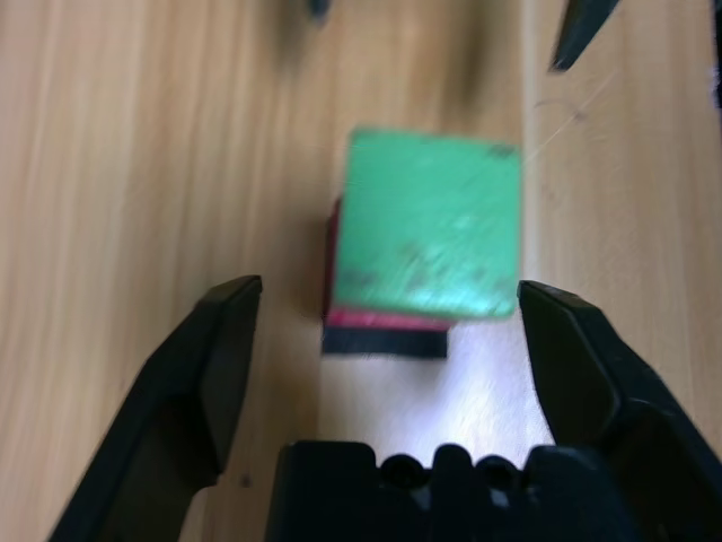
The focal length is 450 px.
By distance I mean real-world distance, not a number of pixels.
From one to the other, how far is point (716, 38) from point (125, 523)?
28.3 centimetres

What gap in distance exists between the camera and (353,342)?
6.80 inches

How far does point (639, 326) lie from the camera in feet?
0.591

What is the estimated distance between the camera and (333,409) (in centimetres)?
16.8

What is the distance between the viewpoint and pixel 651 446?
0.072m

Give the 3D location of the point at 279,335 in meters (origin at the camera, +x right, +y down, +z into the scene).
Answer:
(-0.032, 0.023, 0.171)

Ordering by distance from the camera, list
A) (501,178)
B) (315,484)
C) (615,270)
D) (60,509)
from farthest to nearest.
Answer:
(615,270) > (60,509) > (501,178) > (315,484)

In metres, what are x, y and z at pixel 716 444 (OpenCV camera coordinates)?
(0.141, 0.067, 0.174)

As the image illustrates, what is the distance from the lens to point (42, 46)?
7.18 inches

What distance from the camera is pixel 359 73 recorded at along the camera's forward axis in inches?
7.48

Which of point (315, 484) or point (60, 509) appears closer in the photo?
point (315, 484)

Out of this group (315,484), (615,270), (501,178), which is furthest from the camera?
(615,270)

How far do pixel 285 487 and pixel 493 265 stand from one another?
66 millimetres

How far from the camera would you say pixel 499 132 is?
19.0 centimetres

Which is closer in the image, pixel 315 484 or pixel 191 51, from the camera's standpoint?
pixel 315 484

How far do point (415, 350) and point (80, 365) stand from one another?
0.415 ft

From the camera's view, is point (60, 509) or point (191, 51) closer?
point (60, 509)

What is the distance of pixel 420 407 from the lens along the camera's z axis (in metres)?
0.171

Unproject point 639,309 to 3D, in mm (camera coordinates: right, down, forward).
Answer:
(115, 14, 181)

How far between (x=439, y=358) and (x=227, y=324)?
0.103 meters

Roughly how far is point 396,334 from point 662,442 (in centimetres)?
11.0

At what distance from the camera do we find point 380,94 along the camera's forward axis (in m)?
0.189

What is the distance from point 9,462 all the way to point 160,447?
0.133 meters
